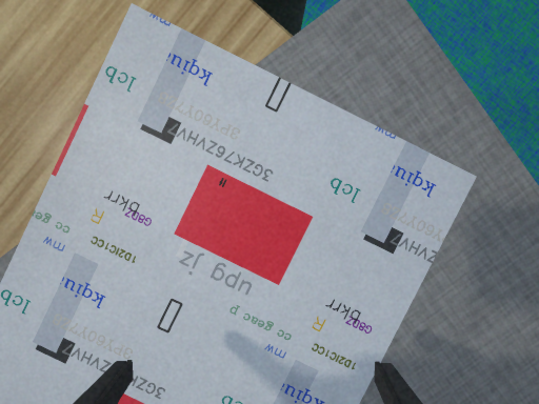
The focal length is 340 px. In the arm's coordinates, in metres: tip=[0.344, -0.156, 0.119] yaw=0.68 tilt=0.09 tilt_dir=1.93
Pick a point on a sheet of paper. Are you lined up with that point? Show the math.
Sheet of paper: pixel (218, 237)
Going straight down, the gripper lands at: (257, 310)
Gap right in the image ≈ -0.021 m
Gap up in the image ≈ 0.042 m
Image right, in the arm's axes = (cos(yaw), sin(yaw)) = (cos(0.68), sin(0.68)) = (0.778, 0.629)
Image up, in the arm's axes = (-sin(yaw), cos(yaw)) = (-0.629, 0.778)
Move = gap right × image right + gap up × image up = -0.021 × (0.778, 0.629) + 0.042 × (-0.629, 0.778) = (-0.043, 0.019) m
Goal = tip + move = (0.344, -0.156) + (-0.043, 0.019) = (0.301, -0.137) m
Distance to move = √((-0.043)² + 0.019²) = 0.047 m
Lined up (within 0.02 m)? 0.047 ≥ 0.02, so no
